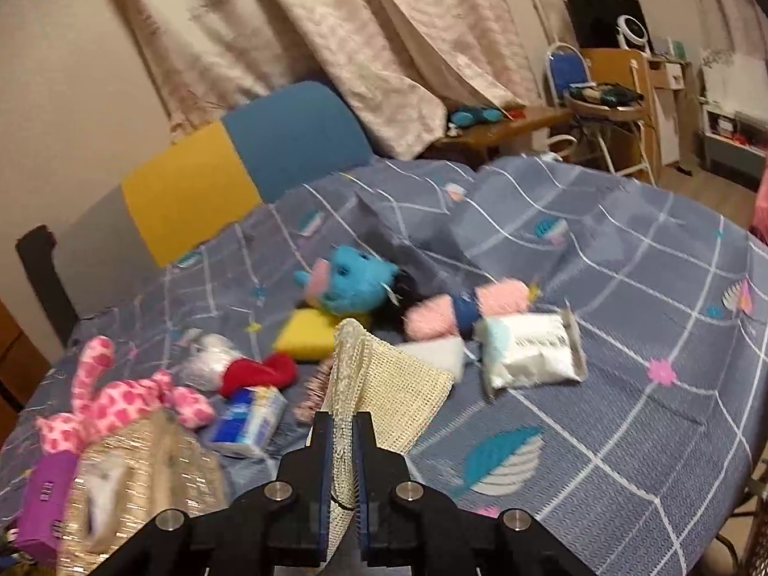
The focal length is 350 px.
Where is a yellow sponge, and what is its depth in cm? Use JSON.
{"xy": [306, 335], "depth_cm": 38.9}
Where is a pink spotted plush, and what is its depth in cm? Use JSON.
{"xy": [119, 402], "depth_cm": 28.4}
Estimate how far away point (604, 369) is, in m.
0.22
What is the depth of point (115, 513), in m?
0.15
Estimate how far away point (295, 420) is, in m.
0.33
